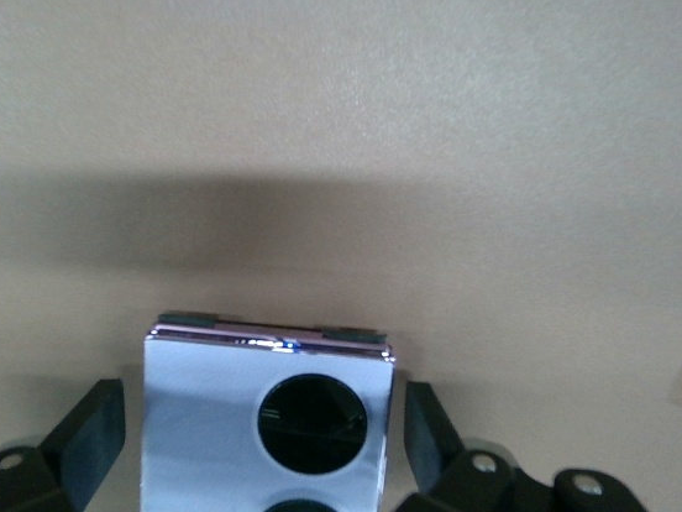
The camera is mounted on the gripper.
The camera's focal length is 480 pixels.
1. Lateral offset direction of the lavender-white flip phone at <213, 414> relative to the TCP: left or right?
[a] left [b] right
a
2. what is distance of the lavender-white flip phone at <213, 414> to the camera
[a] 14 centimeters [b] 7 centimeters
a
